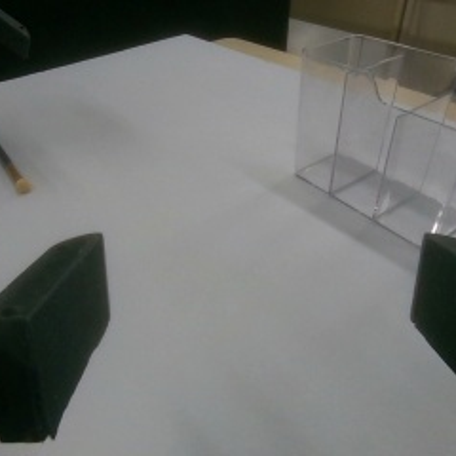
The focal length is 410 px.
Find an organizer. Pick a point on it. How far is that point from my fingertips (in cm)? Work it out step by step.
Where the fingertips would meet: pixel (254, 260), depth ≈ 11.2 cm
Organizer: pixel (417, 126), depth ≈ 23.9 cm
Forward = object depth − fingertip depth = 23.9 − 11.2 = 12.7 cm
Right of the fingertips ≈ 10.5 cm
Down from the fingertips ≈ -6.8 cm
Distance = √(forward² + right² + down²) = √(12.7² + 10.5² + (-6.8)²) = 17.8 cm
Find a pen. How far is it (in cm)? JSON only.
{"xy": [21, 185], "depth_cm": 34.2}
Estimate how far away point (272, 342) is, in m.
0.226
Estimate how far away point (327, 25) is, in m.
1.833
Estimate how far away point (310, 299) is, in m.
0.250
